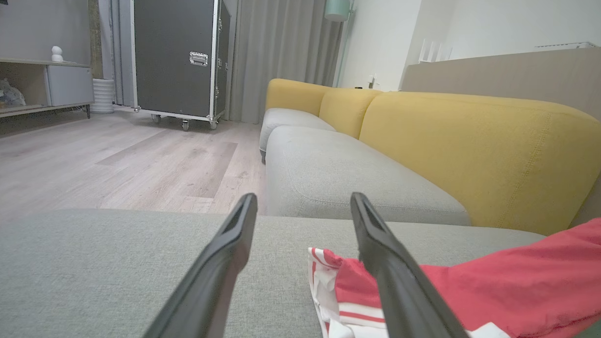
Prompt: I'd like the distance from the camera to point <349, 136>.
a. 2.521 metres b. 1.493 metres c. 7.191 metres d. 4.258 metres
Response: b. 1.493 metres

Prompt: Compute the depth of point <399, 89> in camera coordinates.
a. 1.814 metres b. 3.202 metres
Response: a. 1.814 metres

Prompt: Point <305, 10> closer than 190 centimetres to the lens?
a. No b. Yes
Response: a. No

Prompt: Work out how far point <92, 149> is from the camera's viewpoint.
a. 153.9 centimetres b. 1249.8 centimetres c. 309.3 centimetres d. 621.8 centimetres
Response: a. 153.9 centimetres

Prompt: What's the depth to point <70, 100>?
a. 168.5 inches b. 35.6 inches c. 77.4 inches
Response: c. 77.4 inches

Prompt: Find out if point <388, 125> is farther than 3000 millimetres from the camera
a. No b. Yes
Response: a. No

